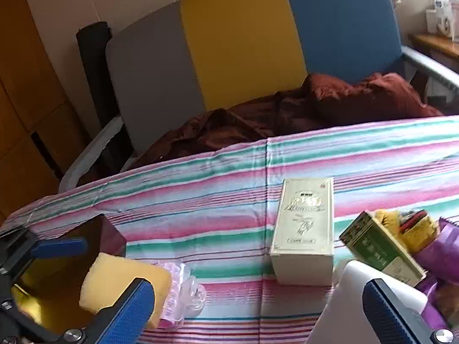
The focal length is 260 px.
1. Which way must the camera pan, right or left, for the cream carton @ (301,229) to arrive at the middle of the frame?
right
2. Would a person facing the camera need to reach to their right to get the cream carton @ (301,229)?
no
